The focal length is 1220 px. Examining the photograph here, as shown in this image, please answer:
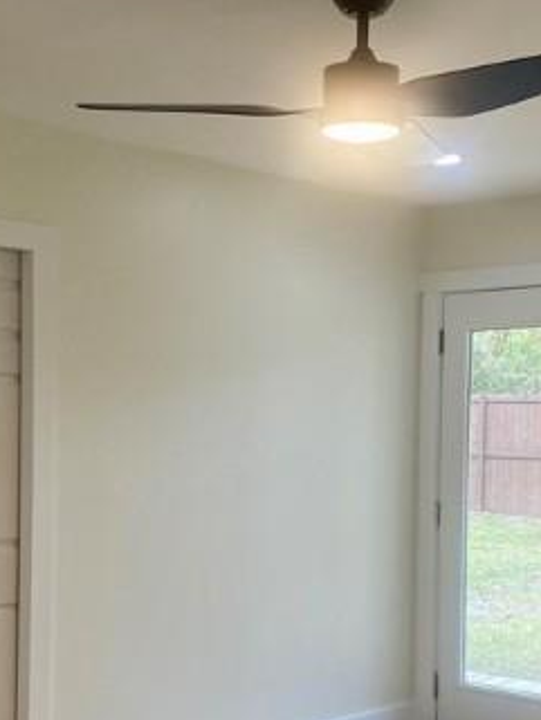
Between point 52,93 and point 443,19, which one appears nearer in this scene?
point 443,19

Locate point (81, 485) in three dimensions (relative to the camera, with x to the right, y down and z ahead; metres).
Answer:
(-0.67, 0.45, 4.34)

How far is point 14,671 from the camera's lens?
165 inches

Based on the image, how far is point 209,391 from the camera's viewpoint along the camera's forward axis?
189 inches

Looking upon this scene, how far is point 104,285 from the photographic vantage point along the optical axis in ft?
14.6

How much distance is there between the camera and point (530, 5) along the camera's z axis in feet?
9.83

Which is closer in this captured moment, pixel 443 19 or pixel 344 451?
pixel 443 19

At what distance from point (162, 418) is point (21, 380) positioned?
617 mm

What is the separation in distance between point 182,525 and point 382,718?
154 centimetres

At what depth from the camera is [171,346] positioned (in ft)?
15.3

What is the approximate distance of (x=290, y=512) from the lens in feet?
16.8

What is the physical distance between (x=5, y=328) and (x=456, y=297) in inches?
88.1

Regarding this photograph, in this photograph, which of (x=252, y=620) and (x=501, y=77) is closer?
(x=501, y=77)

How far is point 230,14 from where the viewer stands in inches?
121

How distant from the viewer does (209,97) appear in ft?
12.7

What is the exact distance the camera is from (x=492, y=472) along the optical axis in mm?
5446

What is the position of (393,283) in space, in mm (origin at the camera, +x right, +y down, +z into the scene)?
(562, -340, 5596)

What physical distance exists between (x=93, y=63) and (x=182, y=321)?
136 cm

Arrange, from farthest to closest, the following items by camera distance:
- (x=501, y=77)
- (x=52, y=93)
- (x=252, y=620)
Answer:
1. (x=252, y=620)
2. (x=52, y=93)
3. (x=501, y=77)

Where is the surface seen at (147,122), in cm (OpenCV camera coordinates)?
(-41, -78, 417)

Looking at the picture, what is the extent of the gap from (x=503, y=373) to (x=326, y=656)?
4.86 feet

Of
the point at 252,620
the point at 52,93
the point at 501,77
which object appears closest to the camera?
the point at 501,77

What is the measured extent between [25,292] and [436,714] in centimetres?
280
